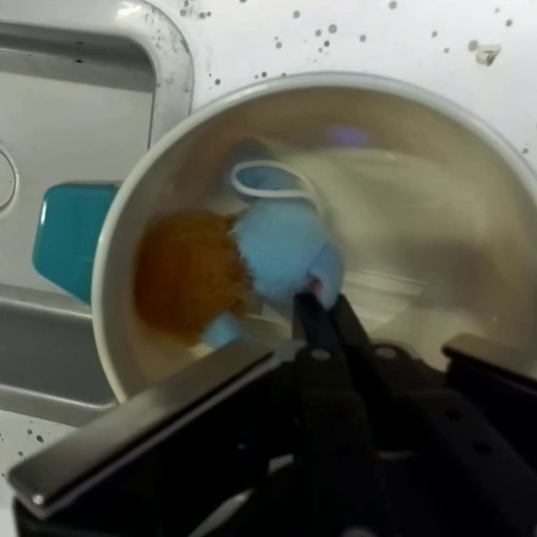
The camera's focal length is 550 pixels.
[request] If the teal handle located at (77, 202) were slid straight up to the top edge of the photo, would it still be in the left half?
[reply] yes
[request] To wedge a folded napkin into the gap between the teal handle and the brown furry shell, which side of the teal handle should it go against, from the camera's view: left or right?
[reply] right
